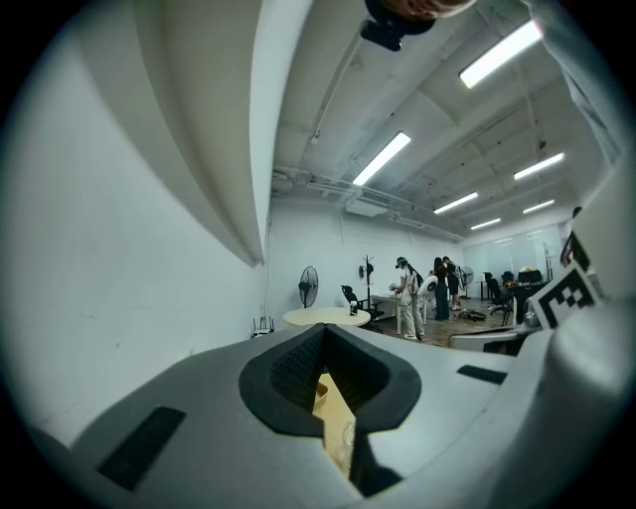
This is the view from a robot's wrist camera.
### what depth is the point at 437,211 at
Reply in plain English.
The distance between the lens and the point at 437,211 is 3.628m.

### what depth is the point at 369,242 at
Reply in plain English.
The distance between the lens and the point at 369,242 is 3.909m.

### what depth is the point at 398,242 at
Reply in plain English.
The distance between the lens and the point at 398,242 is 4.291m.

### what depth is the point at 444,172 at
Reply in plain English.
The distance between the lens and the point at 444,172 is 2.567m.

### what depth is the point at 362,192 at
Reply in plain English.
The distance between the lens and the point at 362,192 is 3.013m.

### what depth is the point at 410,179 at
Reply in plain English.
The distance between the lens and the point at 410,179 is 2.934m.

